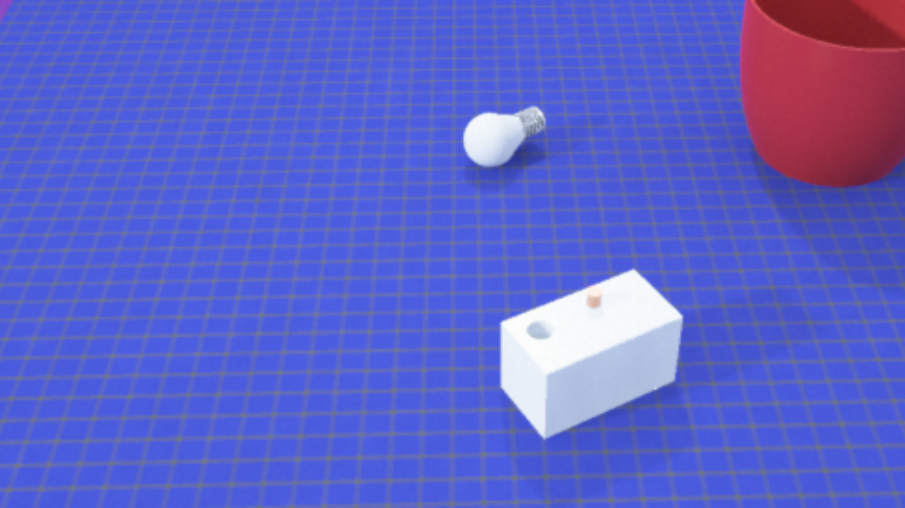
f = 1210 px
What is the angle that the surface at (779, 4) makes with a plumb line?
3°
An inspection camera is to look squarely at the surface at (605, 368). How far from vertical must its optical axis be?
90°
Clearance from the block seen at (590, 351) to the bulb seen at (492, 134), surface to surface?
13cm
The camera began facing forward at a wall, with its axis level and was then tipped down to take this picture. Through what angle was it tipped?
39°
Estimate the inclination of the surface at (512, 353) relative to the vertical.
1°
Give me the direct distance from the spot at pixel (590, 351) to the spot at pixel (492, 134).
17cm
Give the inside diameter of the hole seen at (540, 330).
1cm
